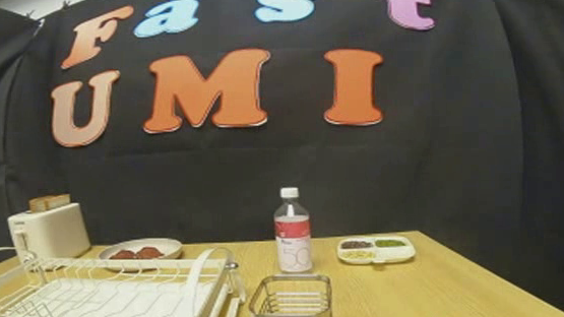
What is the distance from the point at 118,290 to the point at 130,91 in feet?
2.144

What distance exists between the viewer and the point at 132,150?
886 mm

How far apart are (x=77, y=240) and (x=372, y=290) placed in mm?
712

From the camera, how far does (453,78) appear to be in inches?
32.92

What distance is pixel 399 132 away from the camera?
0.849 metres

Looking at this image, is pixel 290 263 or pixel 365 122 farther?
pixel 365 122

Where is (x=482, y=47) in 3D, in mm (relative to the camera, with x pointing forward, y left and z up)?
(799, -551, 407)

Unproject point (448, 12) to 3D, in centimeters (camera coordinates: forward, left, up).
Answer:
(84.0, -46.9, 54.3)

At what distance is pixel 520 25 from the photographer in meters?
0.719

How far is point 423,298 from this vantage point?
39.5 centimetres

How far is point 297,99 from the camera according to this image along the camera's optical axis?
0.863 metres

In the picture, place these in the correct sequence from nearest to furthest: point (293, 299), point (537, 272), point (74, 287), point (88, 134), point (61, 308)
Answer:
point (293, 299) < point (61, 308) < point (74, 287) < point (537, 272) < point (88, 134)

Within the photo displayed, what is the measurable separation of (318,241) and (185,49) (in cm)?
70.7

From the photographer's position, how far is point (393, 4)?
853 mm

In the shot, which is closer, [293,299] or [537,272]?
[293,299]

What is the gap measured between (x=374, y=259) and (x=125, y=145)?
0.748 meters

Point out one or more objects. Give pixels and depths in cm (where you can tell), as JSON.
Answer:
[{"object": "water bottle", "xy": [293, 231]}, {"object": "white wire dish rack", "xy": [98, 306]}, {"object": "white toaster", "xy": [49, 229]}, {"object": "divided tray", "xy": [376, 248], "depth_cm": 62.0}]

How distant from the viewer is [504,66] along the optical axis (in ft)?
2.591
